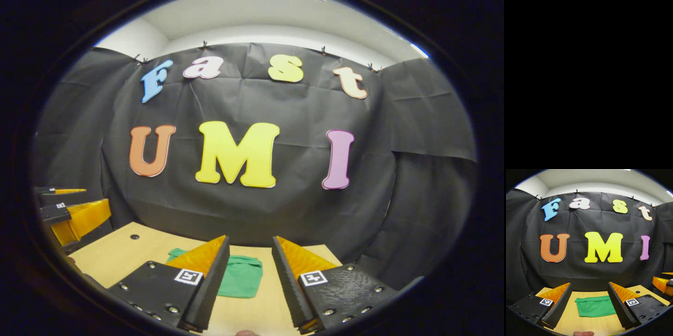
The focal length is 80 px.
Q1. Quick sanity check: the green shirt near [595, 307] more than 200 millimetres out from the camera?
A1. Yes.

Q2. How far into the scene is the black cloth wall near [591, 271], counting from the camera, in millimetres?
A2. 591 millimetres.

Q3. how far apart the point at [578, 205] and the green shirt near [595, 307]
Report lengths in millimetres.
A3. 983 millimetres.

